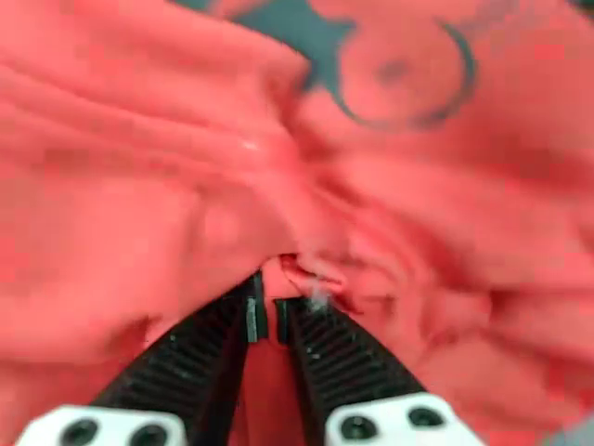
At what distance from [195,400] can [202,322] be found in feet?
0.086

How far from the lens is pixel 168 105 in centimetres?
11.6

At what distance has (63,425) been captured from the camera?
7.1cm

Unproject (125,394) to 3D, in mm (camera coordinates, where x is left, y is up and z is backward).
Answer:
(31, -35, -83)

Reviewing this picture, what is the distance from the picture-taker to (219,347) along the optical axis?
98 millimetres

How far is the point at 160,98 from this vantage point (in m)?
0.116

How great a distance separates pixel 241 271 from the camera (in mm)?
117

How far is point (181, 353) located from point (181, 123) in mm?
61

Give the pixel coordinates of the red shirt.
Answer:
(390, 186)

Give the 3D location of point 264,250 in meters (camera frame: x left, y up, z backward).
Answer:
(0.006, -0.009, -0.117)

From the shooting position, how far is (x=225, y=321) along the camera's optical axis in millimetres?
108

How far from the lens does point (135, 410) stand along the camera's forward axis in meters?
0.079

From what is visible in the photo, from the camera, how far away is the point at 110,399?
8.2 centimetres
